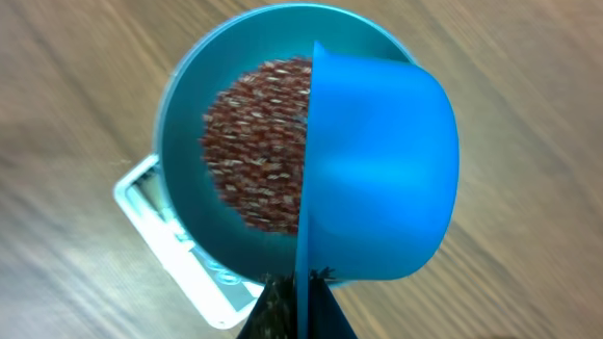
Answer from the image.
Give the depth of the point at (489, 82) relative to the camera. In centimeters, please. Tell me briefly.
Estimated at 29.4 cm.
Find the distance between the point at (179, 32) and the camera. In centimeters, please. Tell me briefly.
29.9 cm, roughly.
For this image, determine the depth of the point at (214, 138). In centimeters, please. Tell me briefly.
Close to 23.3 cm.
